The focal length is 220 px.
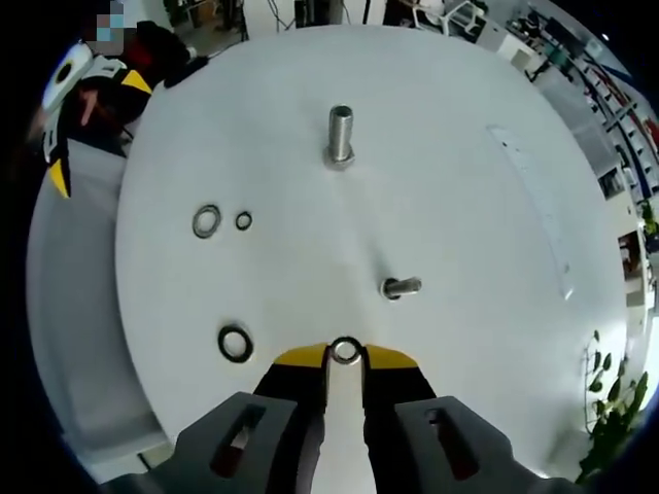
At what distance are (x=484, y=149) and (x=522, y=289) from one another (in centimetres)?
19.1

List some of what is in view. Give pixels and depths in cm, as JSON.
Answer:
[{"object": "large bolt", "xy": [340, 137], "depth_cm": 16.5}, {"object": "small bolt", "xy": [401, 286], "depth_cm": 14.6}, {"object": "small washer", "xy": [243, 221], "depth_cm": 18.8}]

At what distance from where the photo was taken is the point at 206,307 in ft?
0.551

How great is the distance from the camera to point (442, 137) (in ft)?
0.741

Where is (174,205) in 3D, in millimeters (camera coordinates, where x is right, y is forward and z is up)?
(-181, 190, 52)

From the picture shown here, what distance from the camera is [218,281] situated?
0.572 ft

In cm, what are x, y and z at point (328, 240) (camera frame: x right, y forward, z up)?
(-0.7, 18.7, 1.0)

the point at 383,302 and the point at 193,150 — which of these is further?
the point at 193,150

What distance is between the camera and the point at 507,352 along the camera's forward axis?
167 millimetres

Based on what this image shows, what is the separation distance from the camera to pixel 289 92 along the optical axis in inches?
9.26

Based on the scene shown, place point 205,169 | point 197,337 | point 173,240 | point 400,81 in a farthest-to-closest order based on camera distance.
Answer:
1. point 400,81
2. point 205,169
3. point 173,240
4. point 197,337

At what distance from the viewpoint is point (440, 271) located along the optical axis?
185 millimetres

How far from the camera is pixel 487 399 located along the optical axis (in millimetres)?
154

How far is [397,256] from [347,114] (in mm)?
125

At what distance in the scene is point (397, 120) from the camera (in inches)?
8.96

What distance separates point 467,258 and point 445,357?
0.098 metres

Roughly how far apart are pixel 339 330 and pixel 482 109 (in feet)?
1.338

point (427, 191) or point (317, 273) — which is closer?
point (317, 273)
